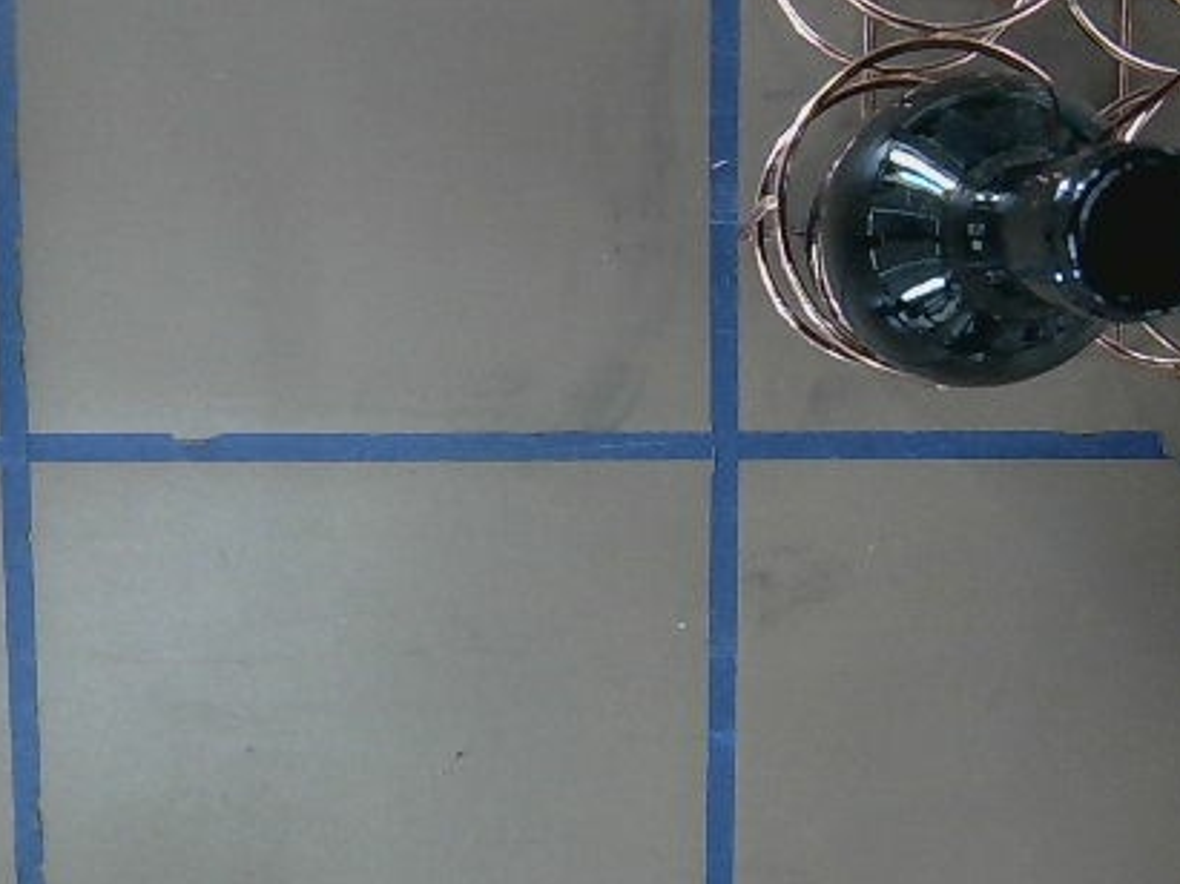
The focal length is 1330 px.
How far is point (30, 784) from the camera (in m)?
0.468
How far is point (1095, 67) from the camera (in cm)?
45.4
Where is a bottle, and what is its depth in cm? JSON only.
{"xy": [986, 231], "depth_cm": 26.1}
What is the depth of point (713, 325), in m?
0.458
